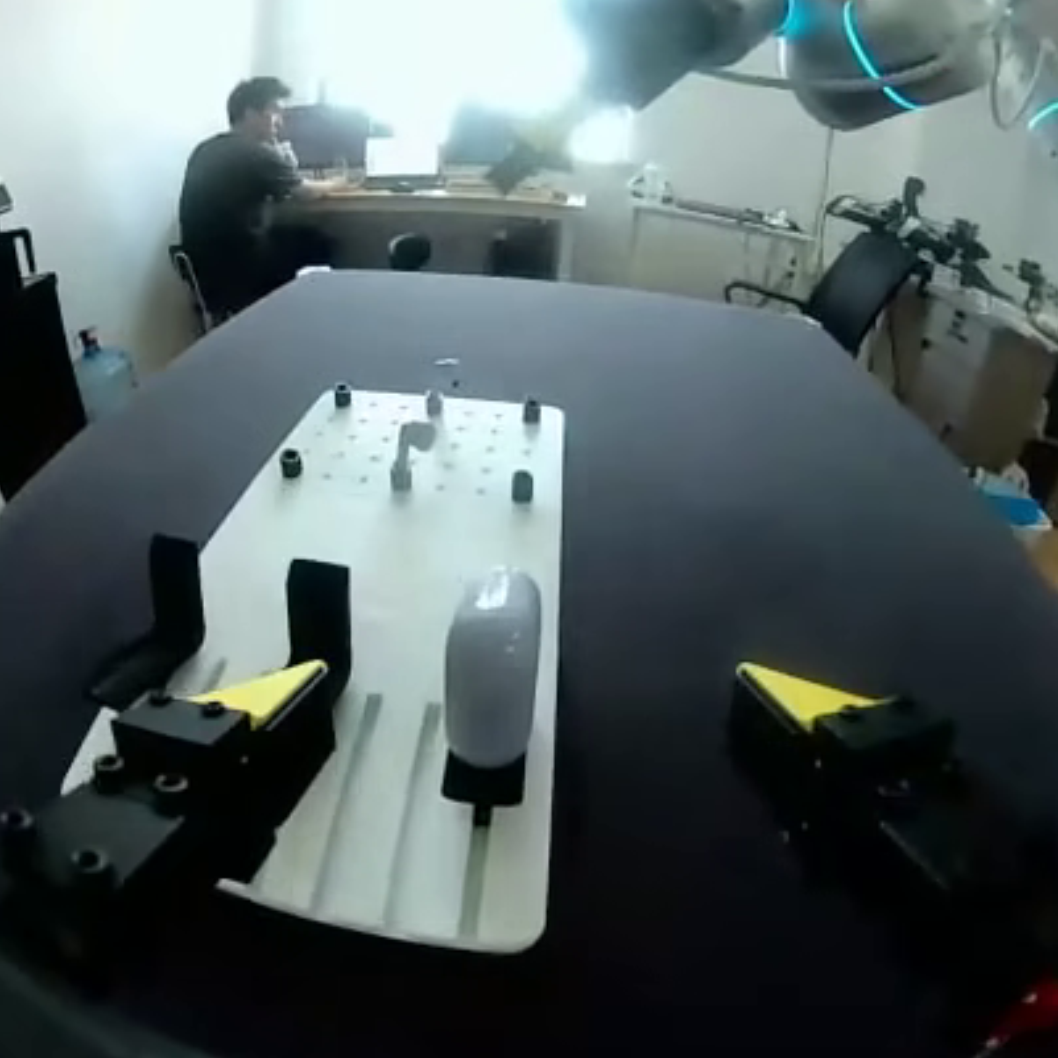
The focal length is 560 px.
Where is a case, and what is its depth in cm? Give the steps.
Location: (497, 655)
Edge pixels: (447, 665), (537, 671)
Size in the image = sqrt((537 - 447)**2 + (671 - 665)**2) = 90 px
True size ~ 2.1 cm
Depth = focal length * true size / size in the image = 560 * 2.1 / 90 = 13.1 cm
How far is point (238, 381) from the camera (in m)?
0.377
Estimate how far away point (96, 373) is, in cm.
128.2
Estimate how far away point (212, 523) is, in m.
0.238
